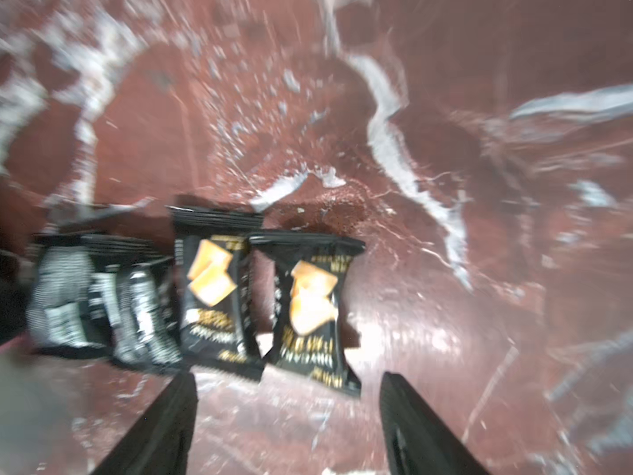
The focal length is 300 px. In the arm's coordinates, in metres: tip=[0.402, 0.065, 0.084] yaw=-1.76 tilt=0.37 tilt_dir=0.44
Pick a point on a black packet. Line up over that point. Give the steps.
Black packet: pixel (312, 258)
Where the gripper would land: (308, 324)
Offset right in the image ≈ 0.001 m
Offset up in the image ≈ 0.028 m
Image right, in the arm's axes = (cos(yaw), sin(yaw)) = (cos(-1.76), sin(-1.76)) = (-0.188, -0.982)
Image up, in the arm's axes = (-sin(yaw), cos(yaw)) = (0.982, -0.188)
Move = offset right * image right + offset up * image up = 0.001 * (-0.188, -0.982) + 0.028 * (0.982, -0.188) = (0.027, -0.006) m
New position = tip + move = (0.402, 0.065) + (0.027, -0.006) = (0.429, 0.059) m
Length of the move = sqrt(0.027^2 + (-0.006)^2) = 0.028 m
Lined up before moving (within 0.02 m)? 0.028 >= 0.02, so no
